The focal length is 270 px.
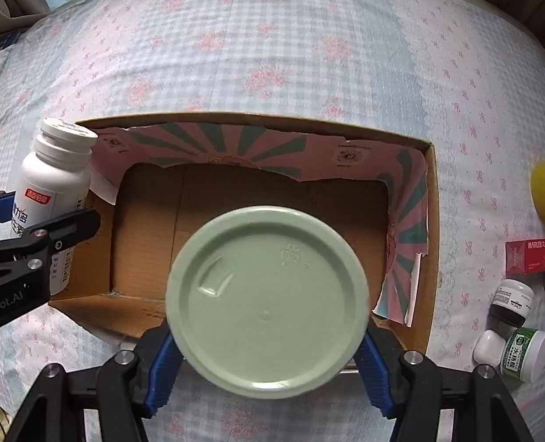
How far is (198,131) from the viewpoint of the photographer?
0.20 m

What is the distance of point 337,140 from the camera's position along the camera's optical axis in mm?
189

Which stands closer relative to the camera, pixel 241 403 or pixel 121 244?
pixel 241 403

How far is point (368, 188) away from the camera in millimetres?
263

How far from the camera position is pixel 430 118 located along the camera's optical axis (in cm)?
27.2

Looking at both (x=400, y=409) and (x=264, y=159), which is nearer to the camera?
(x=400, y=409)

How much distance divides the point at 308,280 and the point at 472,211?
0.928ft

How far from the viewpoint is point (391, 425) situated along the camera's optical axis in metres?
0.22

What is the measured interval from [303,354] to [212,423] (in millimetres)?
246

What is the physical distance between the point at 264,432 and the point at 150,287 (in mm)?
205

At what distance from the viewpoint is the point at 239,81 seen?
29.2 cm

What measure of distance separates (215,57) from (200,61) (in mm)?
20

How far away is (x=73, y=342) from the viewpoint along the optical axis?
0.26 metres

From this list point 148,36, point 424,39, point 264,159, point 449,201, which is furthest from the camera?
point 148,36

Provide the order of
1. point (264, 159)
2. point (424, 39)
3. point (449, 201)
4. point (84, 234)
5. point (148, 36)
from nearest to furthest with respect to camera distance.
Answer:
point (84, 234) → point (264, 159) → point (449, 201) → point (424, 39) → point (148, 36)

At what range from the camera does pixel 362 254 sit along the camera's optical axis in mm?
256

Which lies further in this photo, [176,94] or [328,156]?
[176,94]

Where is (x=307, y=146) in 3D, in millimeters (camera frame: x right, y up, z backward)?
(27, 57, -202)

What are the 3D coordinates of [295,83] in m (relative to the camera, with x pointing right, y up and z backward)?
(0.027, 0.161, -0.287)

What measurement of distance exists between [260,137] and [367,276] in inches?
6.53

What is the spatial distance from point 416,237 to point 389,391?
0.15 m

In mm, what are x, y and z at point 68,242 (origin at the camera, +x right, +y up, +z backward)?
(-109, -10, -114)

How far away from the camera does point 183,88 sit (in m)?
0.30
